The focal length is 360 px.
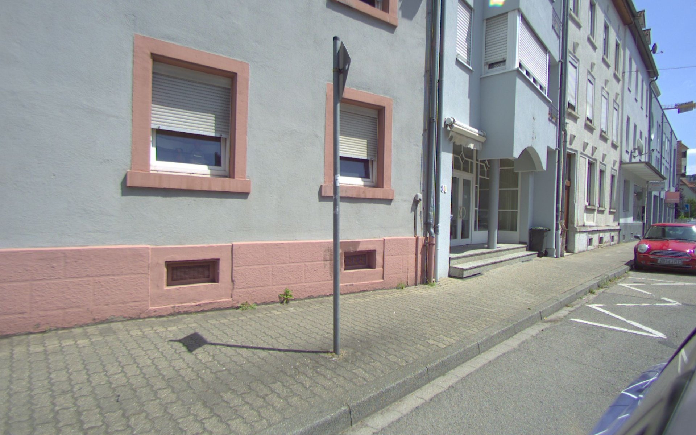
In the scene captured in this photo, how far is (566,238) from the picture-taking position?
12.2 meters

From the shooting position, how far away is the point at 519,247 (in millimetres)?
10761

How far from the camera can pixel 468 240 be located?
1089 cm

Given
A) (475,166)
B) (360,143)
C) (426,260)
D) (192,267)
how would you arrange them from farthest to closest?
(475,166)
(426,260)
(360,143)
(192,267)

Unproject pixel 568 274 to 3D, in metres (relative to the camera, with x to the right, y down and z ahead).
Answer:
(5.20, 1.36, 8.30)

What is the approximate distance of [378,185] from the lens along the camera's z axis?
21.0ft

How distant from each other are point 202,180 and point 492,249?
7.51m

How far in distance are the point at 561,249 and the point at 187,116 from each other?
11.8 meters

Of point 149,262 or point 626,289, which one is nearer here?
point 149,262

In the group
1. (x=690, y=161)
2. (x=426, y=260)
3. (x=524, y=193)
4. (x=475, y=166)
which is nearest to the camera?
(x=426, y=260)

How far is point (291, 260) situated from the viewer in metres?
5.28

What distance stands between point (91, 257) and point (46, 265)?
1.26ft

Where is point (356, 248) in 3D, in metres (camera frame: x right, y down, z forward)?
(0.21, 0.56, 5.91)

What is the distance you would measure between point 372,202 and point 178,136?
314cm

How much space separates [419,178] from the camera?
22.3ft

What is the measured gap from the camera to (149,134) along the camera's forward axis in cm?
433

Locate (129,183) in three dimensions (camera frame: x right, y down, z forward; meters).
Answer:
(-2.49, -0.34, 4.19)

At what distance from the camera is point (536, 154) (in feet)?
32.1

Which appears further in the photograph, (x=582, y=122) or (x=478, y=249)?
(x=582, y=122)

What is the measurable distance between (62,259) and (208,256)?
1503mm

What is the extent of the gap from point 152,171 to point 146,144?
0.32 m

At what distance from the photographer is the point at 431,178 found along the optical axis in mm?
6831

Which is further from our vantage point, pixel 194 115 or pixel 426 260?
pixel 426 260
